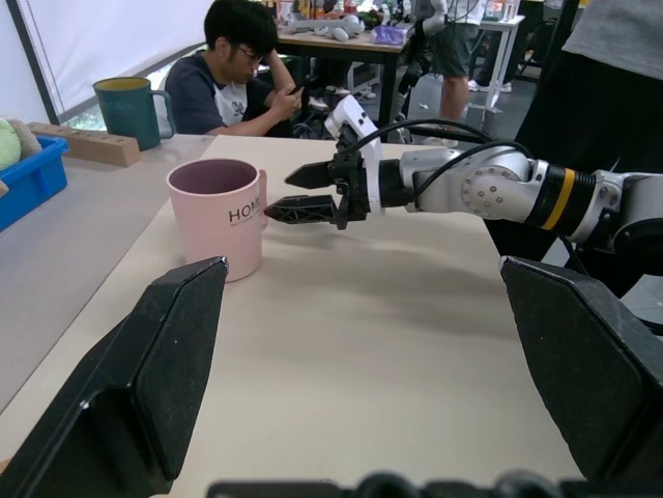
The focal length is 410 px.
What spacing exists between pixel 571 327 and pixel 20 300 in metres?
0.433

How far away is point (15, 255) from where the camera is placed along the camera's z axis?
41.3 cm

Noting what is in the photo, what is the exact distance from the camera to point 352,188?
1.258 feet

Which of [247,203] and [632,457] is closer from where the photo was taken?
[632,457]

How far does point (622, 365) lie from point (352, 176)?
1.078 ft

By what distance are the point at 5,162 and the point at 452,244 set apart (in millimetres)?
503

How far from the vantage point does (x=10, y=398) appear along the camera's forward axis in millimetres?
281

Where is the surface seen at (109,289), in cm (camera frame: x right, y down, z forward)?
(-20.8, 3.7, 37.5)

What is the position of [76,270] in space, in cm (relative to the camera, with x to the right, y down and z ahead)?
(-25.3, 2.0, 39.7)

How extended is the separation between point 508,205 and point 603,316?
309mm

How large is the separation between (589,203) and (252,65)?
1112mm

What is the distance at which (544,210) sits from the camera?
34.7 cm

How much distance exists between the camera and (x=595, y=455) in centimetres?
6.8

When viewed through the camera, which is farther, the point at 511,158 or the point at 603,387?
the point at 511,158

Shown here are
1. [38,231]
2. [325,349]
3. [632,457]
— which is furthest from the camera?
[38,231]

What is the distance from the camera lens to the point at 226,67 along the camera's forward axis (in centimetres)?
120.3

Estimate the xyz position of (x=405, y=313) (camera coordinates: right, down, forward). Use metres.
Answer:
(0.064, 0.057, 0.362)

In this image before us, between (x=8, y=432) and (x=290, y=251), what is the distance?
267 mm

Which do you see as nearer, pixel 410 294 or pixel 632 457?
pixel 632 457

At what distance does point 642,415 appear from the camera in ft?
0.196

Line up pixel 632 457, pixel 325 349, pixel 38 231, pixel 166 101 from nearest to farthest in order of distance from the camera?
pixel 632 457 → pixel 325 349 → pixel 38 231 → pixel 166 101

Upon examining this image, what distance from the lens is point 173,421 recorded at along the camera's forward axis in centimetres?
6.9

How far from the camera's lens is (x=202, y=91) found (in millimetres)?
1141
